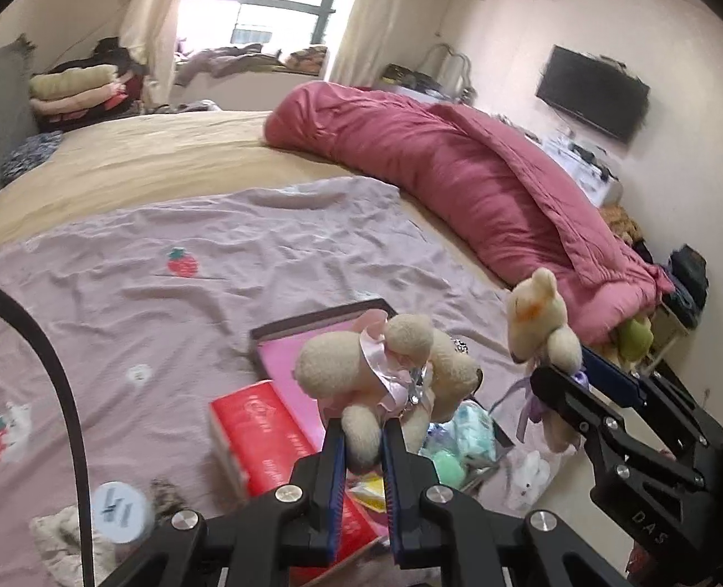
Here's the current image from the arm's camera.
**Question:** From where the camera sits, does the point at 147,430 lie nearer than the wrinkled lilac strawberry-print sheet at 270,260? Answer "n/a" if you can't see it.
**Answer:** Yep.

